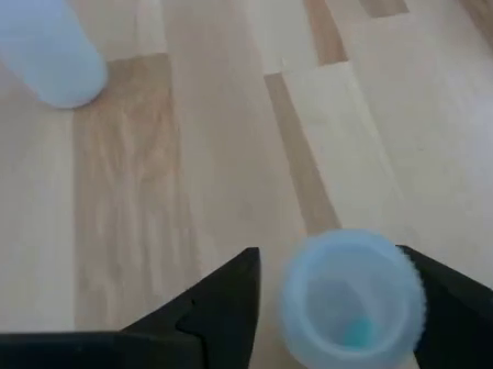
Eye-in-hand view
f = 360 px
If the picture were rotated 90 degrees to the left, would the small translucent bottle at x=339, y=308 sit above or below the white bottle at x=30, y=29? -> Above
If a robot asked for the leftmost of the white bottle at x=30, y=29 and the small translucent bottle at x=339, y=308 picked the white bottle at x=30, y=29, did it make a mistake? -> No
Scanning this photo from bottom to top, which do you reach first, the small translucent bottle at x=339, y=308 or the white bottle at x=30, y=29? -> The small translucent bottle
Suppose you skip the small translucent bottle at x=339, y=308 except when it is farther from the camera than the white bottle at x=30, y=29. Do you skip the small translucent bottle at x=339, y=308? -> Yes
